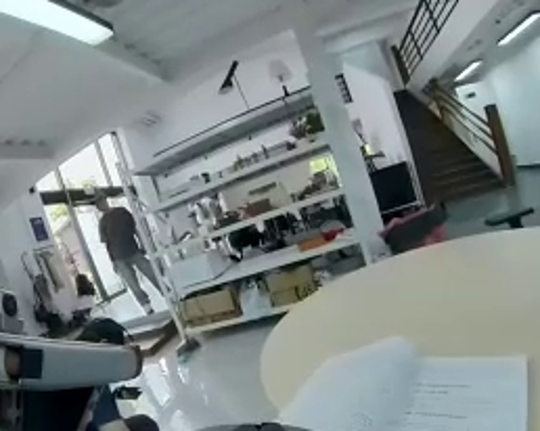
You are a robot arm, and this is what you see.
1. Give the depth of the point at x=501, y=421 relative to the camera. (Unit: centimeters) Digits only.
25.4
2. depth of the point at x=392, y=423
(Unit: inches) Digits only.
12.3
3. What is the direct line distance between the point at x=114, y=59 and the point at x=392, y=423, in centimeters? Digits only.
309.4
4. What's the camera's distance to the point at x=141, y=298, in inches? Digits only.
155.1
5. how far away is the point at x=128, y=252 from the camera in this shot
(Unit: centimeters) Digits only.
386.1
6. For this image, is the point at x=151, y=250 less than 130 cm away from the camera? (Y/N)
N
